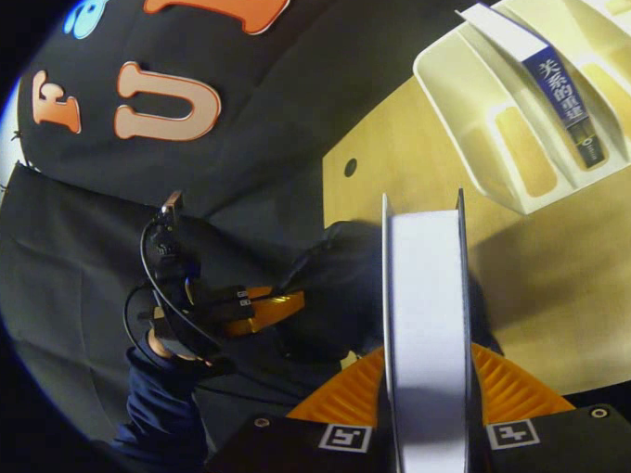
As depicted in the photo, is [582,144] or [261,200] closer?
[582,144]

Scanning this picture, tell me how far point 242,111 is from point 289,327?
1.903 feet

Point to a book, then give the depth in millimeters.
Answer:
(426, 329), 110 millimeters

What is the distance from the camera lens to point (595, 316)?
0.224 m

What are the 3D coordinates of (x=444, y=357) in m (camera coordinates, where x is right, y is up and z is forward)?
(0.048, -0.057, 0.103)

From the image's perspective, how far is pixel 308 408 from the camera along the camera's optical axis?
0.090 meters

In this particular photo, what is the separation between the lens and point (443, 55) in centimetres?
30.8

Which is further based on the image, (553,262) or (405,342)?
(553,262)

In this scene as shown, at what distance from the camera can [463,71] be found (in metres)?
0.327

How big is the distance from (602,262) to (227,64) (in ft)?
2.474

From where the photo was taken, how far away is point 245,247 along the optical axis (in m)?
1.132

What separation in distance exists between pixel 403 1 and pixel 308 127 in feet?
1.515

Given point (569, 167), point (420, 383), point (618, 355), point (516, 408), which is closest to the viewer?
point (516, 408)

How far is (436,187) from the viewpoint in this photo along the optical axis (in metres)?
0.498

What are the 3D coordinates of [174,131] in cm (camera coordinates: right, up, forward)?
(-40.5, 29.8, 69.5)

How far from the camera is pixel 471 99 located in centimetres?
36.6

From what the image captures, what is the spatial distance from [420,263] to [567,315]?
12.28 inches

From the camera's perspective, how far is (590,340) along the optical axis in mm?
223
